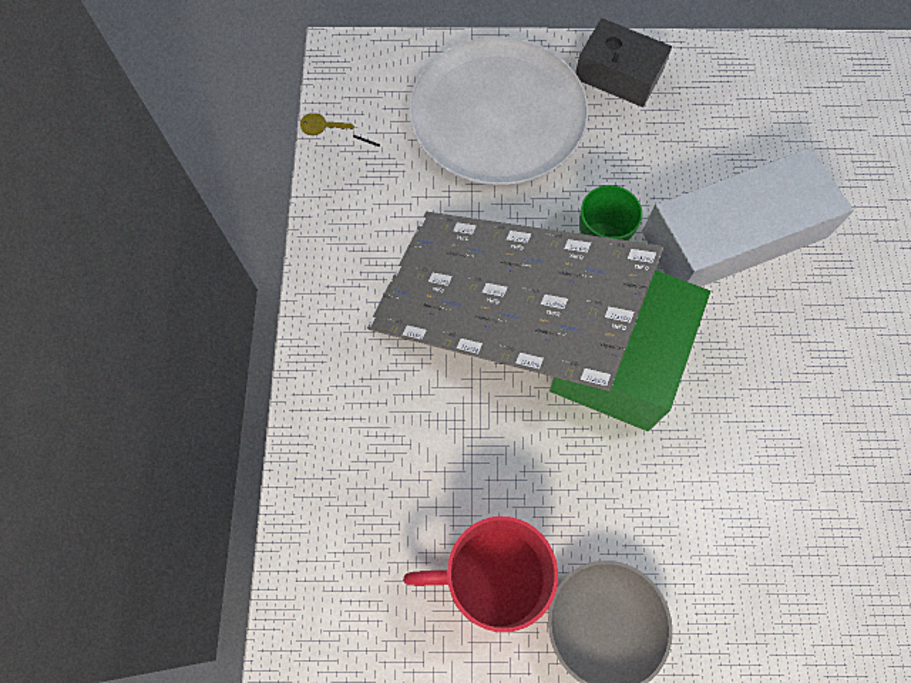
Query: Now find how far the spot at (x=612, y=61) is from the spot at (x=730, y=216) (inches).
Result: approximately 9 in
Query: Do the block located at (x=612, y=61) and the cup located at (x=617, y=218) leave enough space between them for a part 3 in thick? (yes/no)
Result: yes
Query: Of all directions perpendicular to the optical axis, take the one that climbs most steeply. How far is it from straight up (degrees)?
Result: approximately 70 deg
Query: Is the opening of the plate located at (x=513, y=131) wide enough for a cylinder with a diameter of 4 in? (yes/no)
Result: yes
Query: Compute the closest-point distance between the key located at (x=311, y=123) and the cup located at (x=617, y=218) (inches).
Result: approximately 11 in
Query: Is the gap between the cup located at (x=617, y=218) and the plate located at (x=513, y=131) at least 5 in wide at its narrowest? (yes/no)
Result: no
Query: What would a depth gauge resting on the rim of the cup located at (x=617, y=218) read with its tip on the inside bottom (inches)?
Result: approximately 2 in
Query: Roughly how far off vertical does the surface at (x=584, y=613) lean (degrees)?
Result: approximately 90 deg
